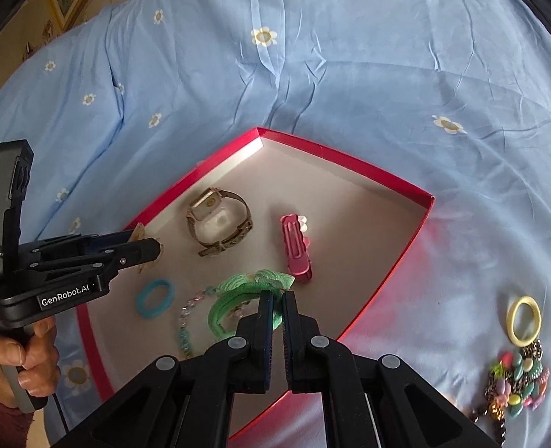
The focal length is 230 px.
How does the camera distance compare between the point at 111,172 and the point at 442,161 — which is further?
the point at 111,172

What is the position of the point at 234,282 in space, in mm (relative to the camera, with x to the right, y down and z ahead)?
(-24, 33, 127)

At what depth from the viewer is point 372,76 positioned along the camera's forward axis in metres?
0.28

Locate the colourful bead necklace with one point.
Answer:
[514, 385]

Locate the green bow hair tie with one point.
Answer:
(247, 295)

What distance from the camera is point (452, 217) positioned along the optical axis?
147mm

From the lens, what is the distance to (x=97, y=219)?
30.9 centimetres

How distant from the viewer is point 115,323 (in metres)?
0.17

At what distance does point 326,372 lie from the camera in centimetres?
6.5

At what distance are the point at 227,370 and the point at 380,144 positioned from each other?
0.23 metres

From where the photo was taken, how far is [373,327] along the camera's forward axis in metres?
0.12

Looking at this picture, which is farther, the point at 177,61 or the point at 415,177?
the point at 177,61

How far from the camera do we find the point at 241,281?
12.7 cm

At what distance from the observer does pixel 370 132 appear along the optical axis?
0.749 feet

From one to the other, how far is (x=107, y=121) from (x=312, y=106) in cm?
63.7

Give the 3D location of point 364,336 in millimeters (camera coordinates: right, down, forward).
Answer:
(55, 68, 123)

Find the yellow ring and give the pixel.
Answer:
(524, 319)

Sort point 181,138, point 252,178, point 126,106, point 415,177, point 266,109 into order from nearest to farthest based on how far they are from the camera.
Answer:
1. point 415,177
2. point 252,178
3. point 266,109
4. point 181,138
5. point 126,106

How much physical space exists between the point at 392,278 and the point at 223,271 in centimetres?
12.7

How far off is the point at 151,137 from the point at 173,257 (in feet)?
1.19
